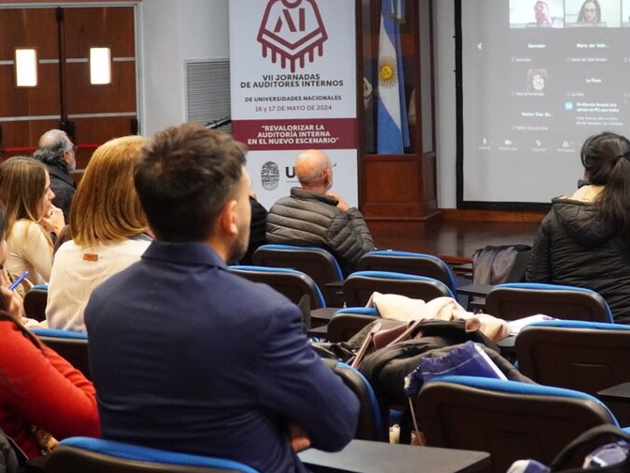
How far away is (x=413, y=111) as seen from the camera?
10.7 metres

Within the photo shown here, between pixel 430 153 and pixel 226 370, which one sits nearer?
pixel 226 370

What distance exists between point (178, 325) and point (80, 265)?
160 centimetres

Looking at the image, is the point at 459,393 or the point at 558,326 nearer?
the point at 459,393

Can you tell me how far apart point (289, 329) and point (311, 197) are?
3819 mm

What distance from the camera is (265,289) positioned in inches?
84.0

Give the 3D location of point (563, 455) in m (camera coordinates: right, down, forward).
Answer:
(0.40, 0.35, 1.92)

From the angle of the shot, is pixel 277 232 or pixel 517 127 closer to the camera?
pixel 277 232

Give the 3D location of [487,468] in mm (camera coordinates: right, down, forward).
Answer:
(420, 563, 2917)

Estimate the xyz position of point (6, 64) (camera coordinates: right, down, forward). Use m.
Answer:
(-2.75, -1.53, 10.66)

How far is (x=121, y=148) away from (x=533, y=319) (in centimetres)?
137

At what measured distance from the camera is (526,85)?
35.5 ft

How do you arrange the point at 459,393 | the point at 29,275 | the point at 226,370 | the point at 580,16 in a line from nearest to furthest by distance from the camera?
the point at 226,370 < the point at 459,393 < the point at 29,275 < the point at 580,16

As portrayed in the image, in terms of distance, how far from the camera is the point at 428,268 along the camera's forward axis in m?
5.34

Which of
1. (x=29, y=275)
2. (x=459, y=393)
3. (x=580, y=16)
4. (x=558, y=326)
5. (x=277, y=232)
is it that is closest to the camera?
(x=459, y=393)

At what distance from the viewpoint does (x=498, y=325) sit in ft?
11.7

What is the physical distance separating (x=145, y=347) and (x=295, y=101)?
28.2 ft

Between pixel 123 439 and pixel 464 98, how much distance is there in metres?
9.17

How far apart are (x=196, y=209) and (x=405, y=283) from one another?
251cm

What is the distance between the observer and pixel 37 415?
2571mm

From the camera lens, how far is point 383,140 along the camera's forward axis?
10772 millimetres

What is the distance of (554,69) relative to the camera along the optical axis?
1069 cm

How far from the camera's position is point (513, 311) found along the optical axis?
4423 millimetres
